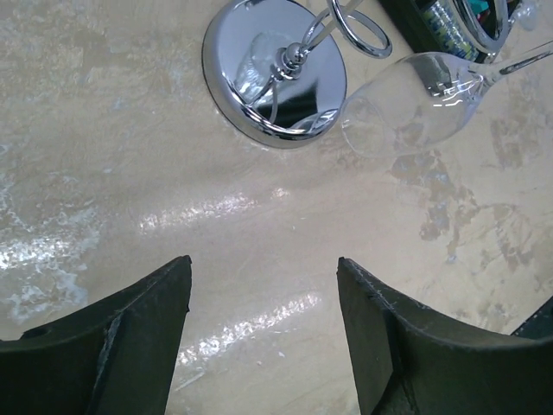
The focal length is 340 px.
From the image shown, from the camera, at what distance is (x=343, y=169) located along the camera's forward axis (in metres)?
0.355

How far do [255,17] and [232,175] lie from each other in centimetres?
14.4

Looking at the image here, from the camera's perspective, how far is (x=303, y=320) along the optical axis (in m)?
0.312

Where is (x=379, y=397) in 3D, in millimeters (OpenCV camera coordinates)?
(27, 51, 91)

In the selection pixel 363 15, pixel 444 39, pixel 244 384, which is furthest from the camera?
pixel 444 39

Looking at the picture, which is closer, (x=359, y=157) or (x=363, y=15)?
(x=363, y=15)

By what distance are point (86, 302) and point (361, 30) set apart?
387 millimetres

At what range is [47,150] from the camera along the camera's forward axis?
0.753ft

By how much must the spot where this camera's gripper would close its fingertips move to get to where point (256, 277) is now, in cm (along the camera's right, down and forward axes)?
(-1.4, 3.4, 14.6)

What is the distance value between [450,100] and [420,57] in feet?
0.125

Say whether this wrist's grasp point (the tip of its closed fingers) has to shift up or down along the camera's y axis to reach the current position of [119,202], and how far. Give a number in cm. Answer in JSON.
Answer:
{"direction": "up", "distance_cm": 3.0}

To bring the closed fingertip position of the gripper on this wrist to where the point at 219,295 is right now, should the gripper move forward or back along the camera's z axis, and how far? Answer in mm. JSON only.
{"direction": "forward", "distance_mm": 128}

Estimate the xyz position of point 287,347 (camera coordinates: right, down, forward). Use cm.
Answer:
(0.5, 12.3, 30.1)

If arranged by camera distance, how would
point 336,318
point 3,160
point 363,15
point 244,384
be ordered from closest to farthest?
point 3,160
point 363,15
point 244,384
point 336,318

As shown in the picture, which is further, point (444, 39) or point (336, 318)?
point (444, 39)

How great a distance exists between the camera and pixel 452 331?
2.84 inches

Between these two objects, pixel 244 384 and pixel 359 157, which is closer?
pixel 244 384

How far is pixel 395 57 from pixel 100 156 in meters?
0.355

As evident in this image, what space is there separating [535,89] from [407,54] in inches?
12.45

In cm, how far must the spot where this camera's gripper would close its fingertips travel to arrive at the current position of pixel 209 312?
14.5

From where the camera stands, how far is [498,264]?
472 millimetres

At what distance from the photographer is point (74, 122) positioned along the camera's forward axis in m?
0.240

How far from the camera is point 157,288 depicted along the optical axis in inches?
4.20

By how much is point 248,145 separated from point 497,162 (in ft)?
1.317

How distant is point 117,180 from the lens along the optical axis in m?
0.249

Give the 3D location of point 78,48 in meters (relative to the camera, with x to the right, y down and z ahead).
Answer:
(-0.151, -0.119, 0.246)

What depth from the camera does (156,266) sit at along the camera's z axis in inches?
10.07
